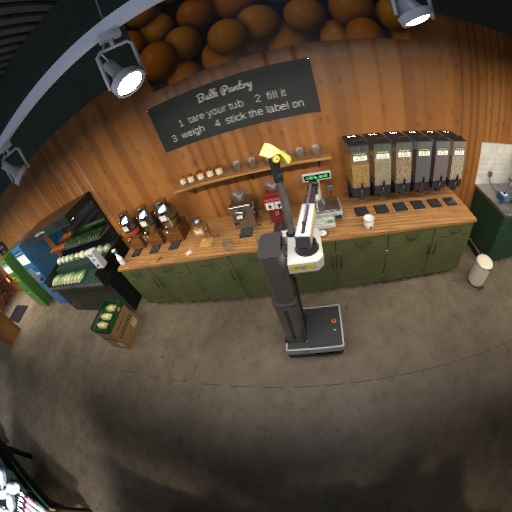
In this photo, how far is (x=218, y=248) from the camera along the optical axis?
2.51 m

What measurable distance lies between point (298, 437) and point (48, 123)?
474.3 centimetres

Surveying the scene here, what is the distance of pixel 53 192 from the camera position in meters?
2.80

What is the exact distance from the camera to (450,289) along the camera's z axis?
86.36 inches

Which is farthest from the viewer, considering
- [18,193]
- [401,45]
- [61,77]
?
[18,193]

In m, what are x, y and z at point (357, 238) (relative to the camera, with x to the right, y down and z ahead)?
(0.975, -0.168, 2.127)

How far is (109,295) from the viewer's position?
3280mm

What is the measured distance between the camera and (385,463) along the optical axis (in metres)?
1.26

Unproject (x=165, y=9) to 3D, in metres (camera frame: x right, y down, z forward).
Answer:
(-0.771, -2.100, 1.111)

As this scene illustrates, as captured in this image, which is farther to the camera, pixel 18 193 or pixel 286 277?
pixel 18 193

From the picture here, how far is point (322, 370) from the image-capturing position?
212.4cm

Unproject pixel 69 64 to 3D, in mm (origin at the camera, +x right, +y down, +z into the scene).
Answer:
(-625, -641, 422)

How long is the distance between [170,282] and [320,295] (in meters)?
1.91

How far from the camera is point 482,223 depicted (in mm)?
2069

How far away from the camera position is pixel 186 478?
155.0cm

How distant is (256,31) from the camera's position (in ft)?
4.25

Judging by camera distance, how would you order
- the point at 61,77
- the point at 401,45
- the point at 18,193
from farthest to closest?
the point at 18,193 → the point at 61,77 → the point at 401,45

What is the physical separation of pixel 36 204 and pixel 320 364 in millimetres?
5240

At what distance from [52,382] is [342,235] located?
520.5 centimetres

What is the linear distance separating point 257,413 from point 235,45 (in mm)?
3336

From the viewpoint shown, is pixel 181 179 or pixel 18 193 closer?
pixel 181 179

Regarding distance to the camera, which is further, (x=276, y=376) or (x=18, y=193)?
(x=18, y=193)

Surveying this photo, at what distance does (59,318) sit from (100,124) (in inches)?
174.91
